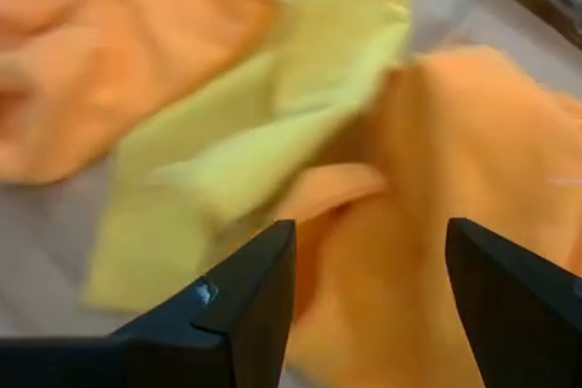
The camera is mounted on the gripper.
- Tell me which is closer to the gripper: the yellow towel at (207, 159) or the soft orange microfiber towel at (37, 60).
- The yellow towel
